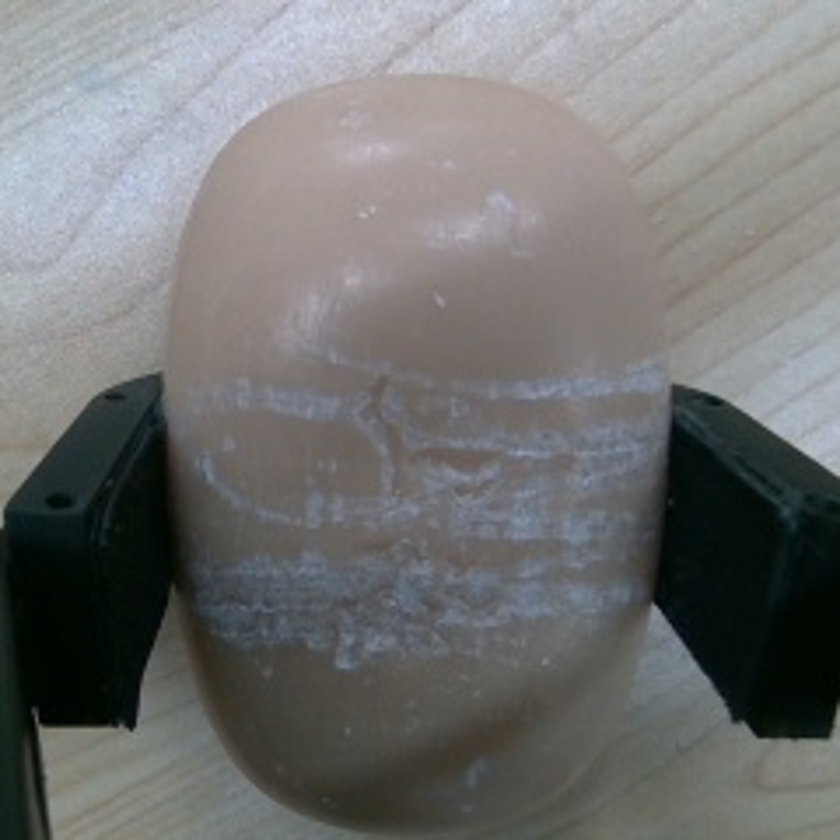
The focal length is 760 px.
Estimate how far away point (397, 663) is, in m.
0.073
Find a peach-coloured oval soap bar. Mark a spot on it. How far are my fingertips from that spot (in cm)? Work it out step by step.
Where the fingertips would meet: at (393, 433), depth ≈ 11.2 cm
Peach-coloured oval soap bar: at (421, 411), depth ≈ 6.6 cm
Forward = object depth − fingertip depth = 6.6 − 11.2 = -4.6 cm
Right of the fingertips ≈ -0.2 cm
Down from the fingertips ≈ -0.3 cm
Straight-line distance = √(forward² + right² + down²) = √((-4.6)² + (-0.2)² + (-0.3)²) = 4.6 cm
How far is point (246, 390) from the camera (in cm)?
6.9
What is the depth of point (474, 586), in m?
0.070
